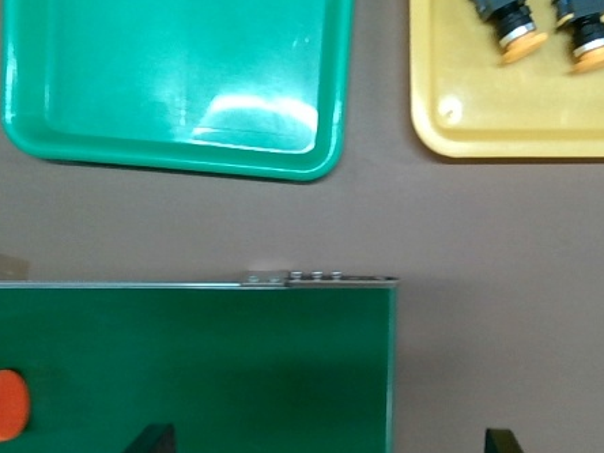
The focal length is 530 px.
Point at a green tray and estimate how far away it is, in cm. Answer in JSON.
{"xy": [170, 44], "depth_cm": 41.2}
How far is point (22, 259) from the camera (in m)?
0.420
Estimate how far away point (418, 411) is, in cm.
46.3
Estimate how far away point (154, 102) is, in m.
0.416
